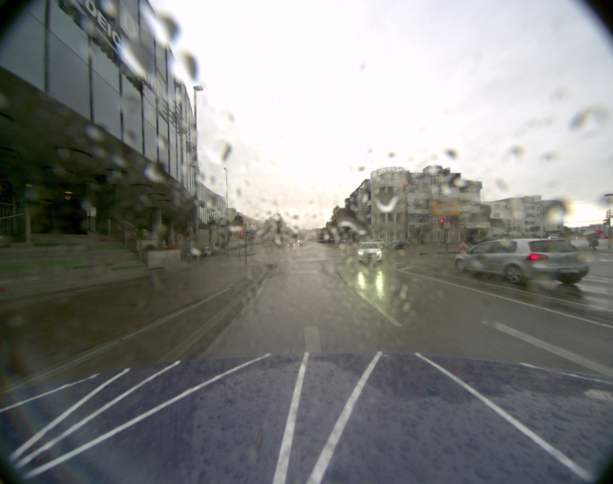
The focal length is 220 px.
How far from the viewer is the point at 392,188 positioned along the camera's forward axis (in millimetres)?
51202

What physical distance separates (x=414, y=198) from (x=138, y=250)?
176ft

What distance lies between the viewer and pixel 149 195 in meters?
14.9

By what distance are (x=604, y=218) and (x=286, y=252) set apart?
32919 millimetres

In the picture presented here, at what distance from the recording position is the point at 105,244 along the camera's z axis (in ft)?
33.1

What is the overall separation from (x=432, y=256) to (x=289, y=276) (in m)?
11.6

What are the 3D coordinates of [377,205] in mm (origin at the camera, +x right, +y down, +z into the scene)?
(16270, -9166, 50321)

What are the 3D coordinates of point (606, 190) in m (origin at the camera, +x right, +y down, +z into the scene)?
(34.81, -6.26, 25.05)

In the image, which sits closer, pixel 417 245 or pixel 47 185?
pixel 47 185

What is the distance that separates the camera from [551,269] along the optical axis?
6.17 metres

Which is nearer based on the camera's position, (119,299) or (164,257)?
(119,299)

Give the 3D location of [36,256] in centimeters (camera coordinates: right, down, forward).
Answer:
(-949, 42, 753)

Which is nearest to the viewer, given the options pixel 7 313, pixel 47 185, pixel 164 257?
pixel 7 313

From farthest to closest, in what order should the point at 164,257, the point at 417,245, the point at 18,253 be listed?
the point at 417,245 → the point at 164,257 → the point at 18,253

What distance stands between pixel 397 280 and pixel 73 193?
1999 centimetres

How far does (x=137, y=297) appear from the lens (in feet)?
21.6

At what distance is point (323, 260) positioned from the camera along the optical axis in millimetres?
17775

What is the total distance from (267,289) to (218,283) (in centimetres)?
246

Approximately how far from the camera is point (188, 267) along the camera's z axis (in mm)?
12311

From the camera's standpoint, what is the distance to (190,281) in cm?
932

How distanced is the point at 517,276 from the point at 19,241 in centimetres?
1688

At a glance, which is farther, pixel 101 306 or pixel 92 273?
pixel 92 273

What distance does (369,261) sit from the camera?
15.2 m
